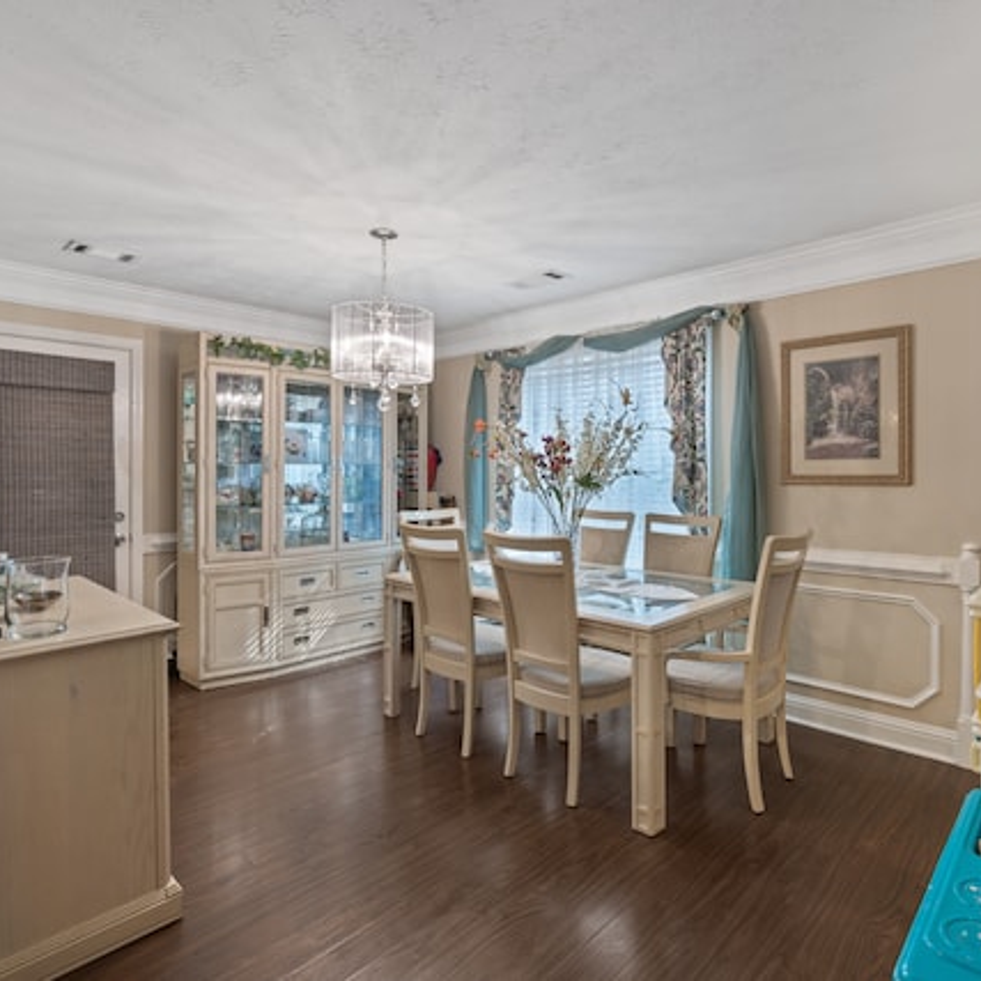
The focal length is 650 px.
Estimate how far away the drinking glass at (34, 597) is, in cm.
180.1
